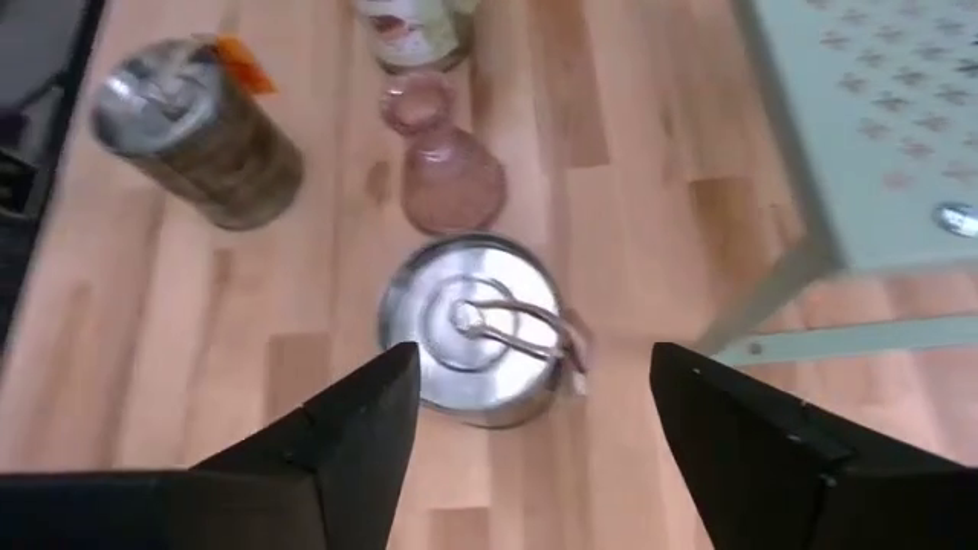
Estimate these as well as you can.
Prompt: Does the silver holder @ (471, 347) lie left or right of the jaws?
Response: left

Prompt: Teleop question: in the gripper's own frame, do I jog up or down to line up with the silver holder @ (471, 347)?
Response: down

